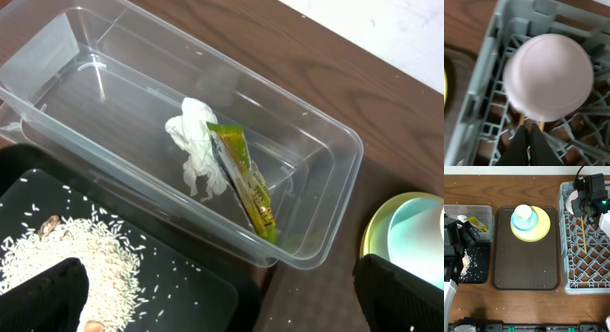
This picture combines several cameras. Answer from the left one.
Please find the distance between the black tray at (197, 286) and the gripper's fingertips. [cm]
21.6 cm
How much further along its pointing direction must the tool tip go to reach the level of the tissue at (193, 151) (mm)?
212 mm
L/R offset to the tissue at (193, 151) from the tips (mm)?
Left by 25 mm
